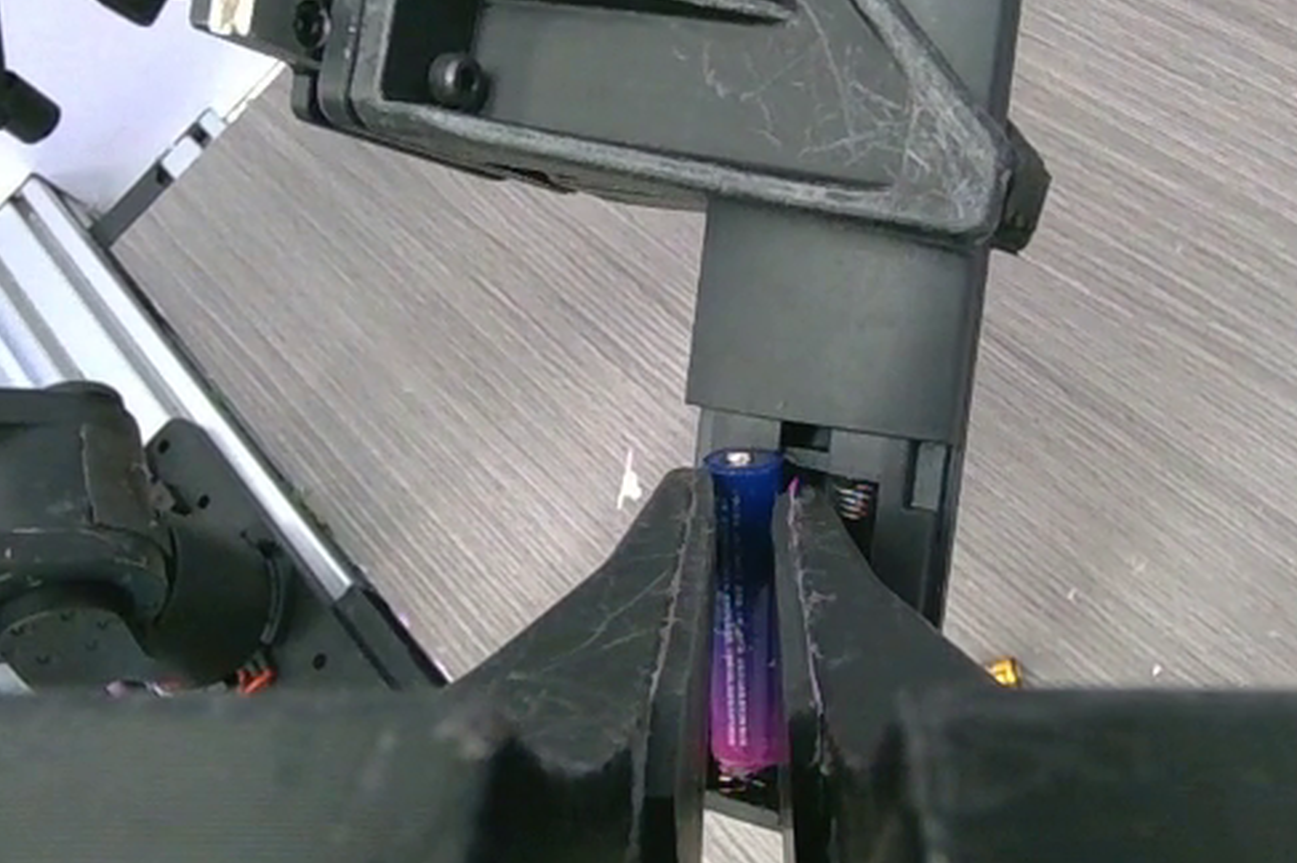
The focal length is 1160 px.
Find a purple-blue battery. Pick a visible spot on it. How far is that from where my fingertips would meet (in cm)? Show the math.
Where the fingertips would meet: at (744, 513), depth ≈ 14.9 cm
Purple-blue battery: at (749, 470), depth ≈ 14.4 cm
Forward = object depth - fingertip depth = 14.4 - 14.9 = -0.5 cm
Right of the fingertips ≈ 0.1 cm
Down from the fingertips ≈ -0.6 cm
Total distance = √(forward² + right² + down²) = √((-0.5)² + 0.1² + (-0.6)²) = 0.8 cm
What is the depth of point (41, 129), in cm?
22.3
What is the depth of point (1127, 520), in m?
0.38
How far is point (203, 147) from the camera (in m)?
0.59
